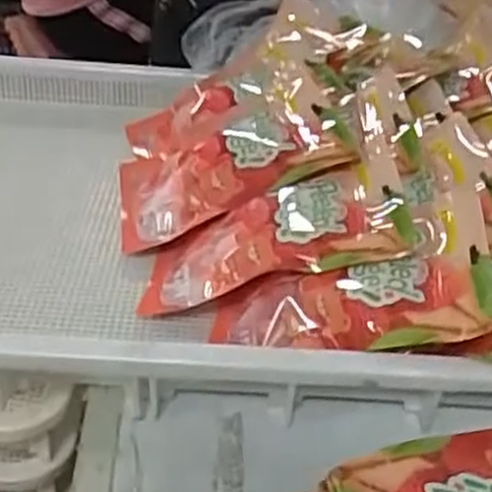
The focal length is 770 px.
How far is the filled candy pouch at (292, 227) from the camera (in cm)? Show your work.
Endpoints: (149, 277), (408, 208)
Real size ≈ 21.3 cm
Size in the image = √((408 − 149)² + (277 − 208)²) = 268 px
Depth = focal length × real size / size in the image = 770 × 21.3 / 268 = 61.2 cm
